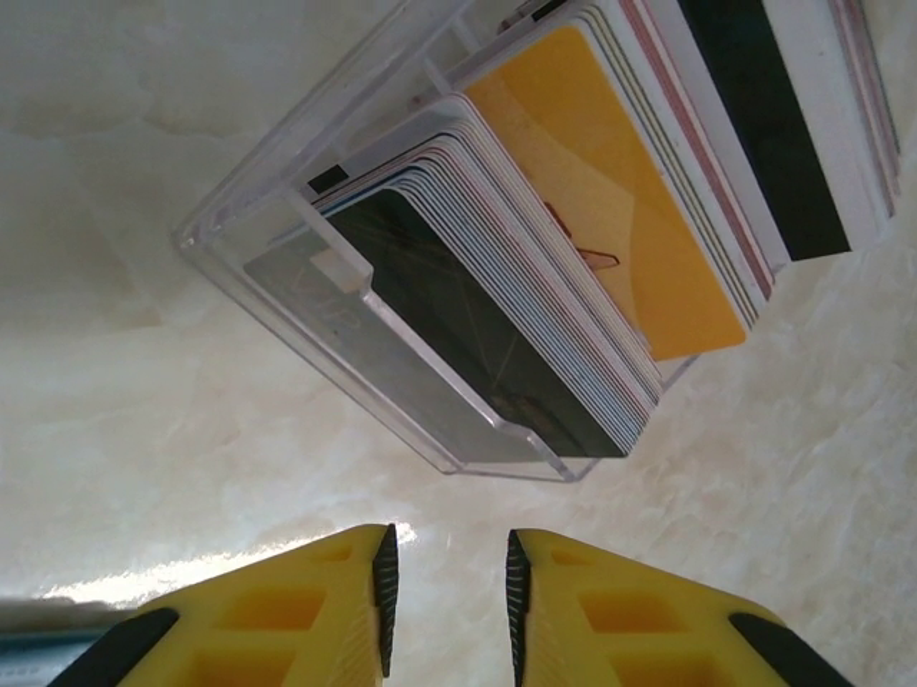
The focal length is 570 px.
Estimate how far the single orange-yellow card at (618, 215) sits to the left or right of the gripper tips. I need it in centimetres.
To be in line with the single orange-yellow card at (618, 215), the fingertips should slide 3.4 cm right.

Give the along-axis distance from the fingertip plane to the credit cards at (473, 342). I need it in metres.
The gripper's remaining advance to be level with the credit cards at (473, 342) is 0.040 m.

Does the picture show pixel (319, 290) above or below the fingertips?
In the picture, pixel (319, 290) is above the fingertips.

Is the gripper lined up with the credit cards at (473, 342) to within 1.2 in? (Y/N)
Y

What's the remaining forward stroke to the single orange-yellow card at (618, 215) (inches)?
For the fingertips to be even with the single orange-yellow card at (618, 215), the arm must advance 2.0 in.

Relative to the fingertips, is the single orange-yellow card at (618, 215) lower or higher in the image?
In the image, the single orange-yellow card at (618, 215) appears higher than the fingertips.

